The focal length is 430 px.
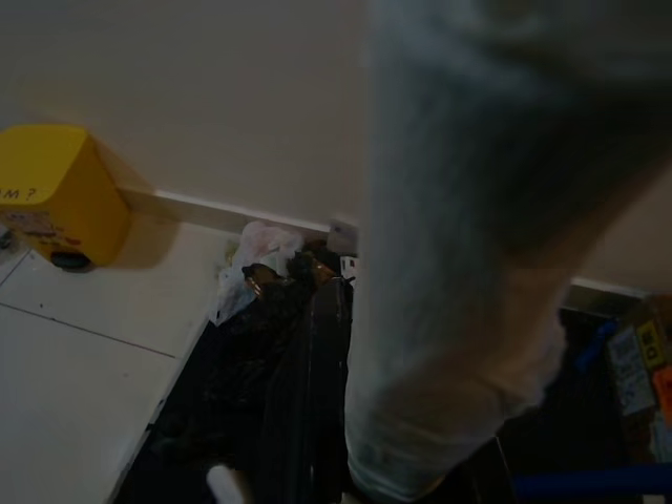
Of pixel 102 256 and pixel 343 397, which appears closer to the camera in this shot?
pixel 343 397

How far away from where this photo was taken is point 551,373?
0.058 meters

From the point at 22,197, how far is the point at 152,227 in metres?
0.245

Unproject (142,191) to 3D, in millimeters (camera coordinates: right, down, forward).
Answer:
(-412, -120, 876)

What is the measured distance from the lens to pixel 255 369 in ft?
2.265

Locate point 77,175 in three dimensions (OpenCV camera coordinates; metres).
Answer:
(-0.478, -0.133, 0.763)

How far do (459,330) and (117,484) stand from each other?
30.71 inches

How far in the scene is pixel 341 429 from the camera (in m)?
0.065

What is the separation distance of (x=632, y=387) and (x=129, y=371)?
819mm

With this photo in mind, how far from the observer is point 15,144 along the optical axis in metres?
0.766

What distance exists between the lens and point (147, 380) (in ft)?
2.427

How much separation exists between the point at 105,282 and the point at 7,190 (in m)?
0.231

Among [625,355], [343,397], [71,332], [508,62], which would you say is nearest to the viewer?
[508,62]

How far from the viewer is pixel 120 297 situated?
0.829 meters

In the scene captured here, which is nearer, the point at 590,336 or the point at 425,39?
the point at 425,39

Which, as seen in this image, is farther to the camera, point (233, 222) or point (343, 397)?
point (233, 222)

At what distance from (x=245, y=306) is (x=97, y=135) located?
0.423 metres

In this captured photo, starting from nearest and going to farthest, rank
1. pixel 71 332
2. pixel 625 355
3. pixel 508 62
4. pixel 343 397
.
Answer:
pixel 508 62 → pixel 343 397 → pixel 625 355 → pixel 71 332

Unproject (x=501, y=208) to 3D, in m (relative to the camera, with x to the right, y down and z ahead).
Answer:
(0.016, -0.004, 0.042)

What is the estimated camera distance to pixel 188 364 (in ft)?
2.445

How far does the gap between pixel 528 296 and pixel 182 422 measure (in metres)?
0.729

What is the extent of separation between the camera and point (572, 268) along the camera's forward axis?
4.7 cm

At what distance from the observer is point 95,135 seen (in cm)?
78.3
